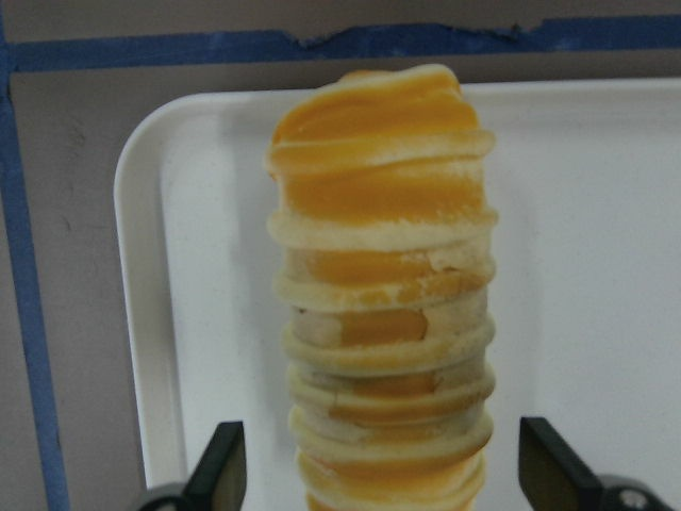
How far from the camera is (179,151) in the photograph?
17.1 centimetres

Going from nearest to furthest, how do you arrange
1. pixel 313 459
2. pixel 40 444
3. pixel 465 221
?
pixel 465 221 < pixel 313 459 < pixel 40 444

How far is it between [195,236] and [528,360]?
12.7 centimetres

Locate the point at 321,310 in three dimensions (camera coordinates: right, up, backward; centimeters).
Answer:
(-0.7, -1.6, -13.4)

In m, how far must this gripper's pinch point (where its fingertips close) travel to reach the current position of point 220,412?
0.067

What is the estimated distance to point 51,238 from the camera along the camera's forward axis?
0.185 meters

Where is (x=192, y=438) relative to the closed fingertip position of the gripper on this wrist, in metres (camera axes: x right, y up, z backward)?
(-0.072, -0.013, -0.034)

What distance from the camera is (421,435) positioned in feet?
0.459

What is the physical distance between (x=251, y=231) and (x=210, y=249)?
1.7 cm

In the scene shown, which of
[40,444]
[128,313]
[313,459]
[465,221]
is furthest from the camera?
[40,444]

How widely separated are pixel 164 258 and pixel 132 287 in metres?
0.015

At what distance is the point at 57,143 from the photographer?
0.177 meters

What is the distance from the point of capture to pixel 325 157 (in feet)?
0.413

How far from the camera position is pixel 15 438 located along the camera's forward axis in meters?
0.204

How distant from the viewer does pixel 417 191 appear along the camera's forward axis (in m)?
0.126

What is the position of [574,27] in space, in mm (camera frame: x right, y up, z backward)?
(71, 70, -153)

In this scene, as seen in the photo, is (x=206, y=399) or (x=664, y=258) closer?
(x=664, y=258)

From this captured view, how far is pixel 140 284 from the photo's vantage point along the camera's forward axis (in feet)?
0.583

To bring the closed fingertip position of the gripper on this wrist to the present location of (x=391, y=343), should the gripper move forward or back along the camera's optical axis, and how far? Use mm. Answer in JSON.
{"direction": "back", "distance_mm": 26}

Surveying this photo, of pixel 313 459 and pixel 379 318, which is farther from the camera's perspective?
pixel 313 459

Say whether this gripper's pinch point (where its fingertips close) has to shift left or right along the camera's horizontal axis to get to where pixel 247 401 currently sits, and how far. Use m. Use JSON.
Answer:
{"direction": "left", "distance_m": 0.049}

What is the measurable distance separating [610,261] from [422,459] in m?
0.091

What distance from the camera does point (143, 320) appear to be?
180 mm

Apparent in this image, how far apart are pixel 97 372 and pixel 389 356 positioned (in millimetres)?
128

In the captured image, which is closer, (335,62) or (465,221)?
(465,221)

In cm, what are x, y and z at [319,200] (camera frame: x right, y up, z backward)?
(-0.7, 1.4, -12.9)
